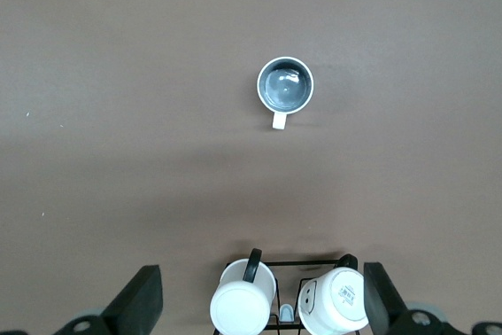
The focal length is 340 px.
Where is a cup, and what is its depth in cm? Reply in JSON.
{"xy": [241, 303], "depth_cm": 48.3}
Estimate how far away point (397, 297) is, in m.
0.119
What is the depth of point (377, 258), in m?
0.635
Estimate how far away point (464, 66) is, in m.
0.584
